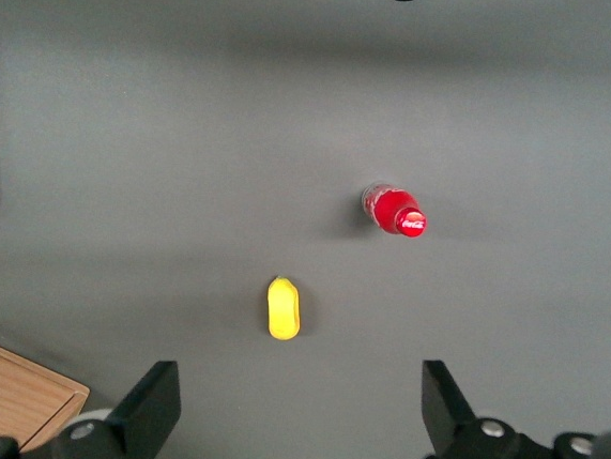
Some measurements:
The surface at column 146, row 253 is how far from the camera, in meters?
0.612 m
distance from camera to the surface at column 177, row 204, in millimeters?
598 mm
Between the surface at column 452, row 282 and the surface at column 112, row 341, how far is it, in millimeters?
507 mm
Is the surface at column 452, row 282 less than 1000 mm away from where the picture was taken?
yes
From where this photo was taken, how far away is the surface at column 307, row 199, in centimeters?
59.7 cm
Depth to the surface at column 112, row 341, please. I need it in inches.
25.2 in
